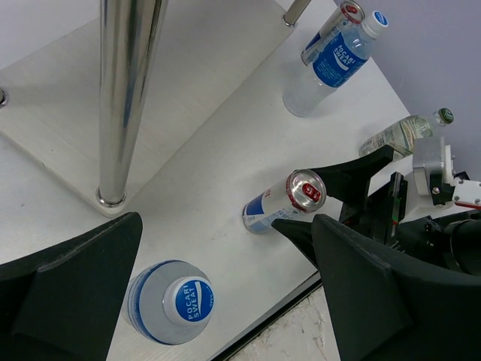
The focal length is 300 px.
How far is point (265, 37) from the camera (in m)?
0.50
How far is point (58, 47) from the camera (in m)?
0.35
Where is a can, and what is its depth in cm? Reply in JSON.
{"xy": [297, 195], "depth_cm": 33.1}
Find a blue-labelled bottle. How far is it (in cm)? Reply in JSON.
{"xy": [169, 301], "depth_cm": 18.1}
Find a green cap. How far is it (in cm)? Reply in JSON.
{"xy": [446, 116], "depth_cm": 46.2}
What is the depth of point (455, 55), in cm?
64.0
